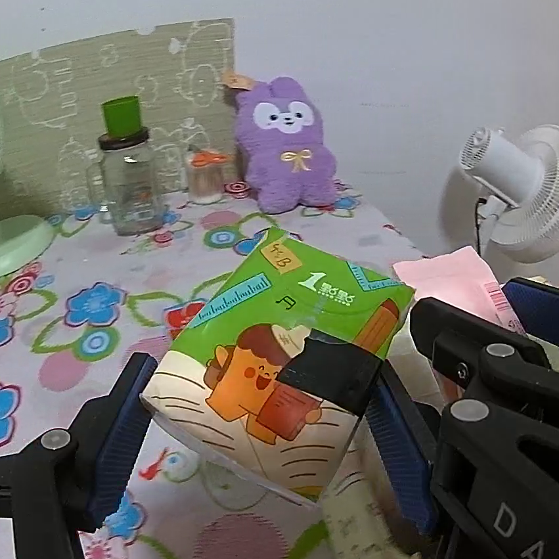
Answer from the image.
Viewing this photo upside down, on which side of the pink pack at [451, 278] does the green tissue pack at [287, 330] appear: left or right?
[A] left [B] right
B

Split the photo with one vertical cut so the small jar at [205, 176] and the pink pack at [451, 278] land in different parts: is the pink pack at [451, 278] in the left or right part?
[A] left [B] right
B

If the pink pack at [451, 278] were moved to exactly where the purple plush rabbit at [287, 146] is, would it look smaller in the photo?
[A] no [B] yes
B

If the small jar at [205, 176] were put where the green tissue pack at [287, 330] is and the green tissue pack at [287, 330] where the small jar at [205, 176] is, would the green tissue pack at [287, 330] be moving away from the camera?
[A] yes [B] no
A

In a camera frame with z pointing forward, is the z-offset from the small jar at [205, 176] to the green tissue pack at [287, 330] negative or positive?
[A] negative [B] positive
A

